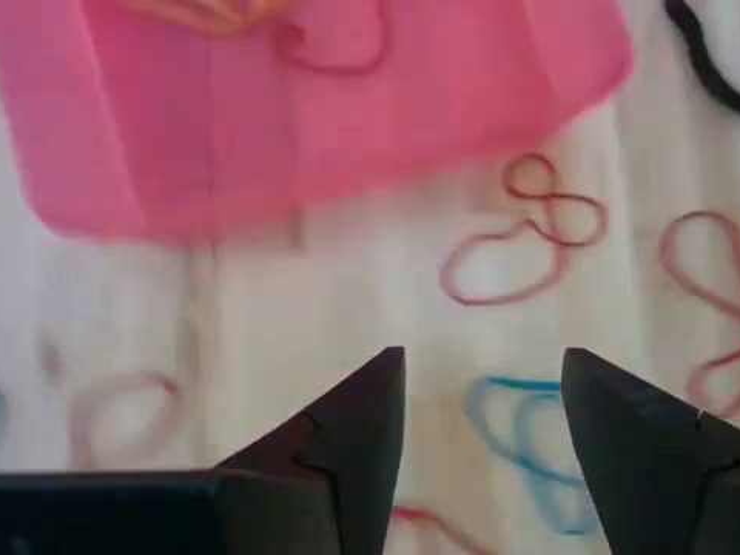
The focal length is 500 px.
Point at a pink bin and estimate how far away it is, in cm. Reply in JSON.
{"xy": [187, 131], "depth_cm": 25.9}
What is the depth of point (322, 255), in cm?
26.0
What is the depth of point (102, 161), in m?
0.248
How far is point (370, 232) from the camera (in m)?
0.263
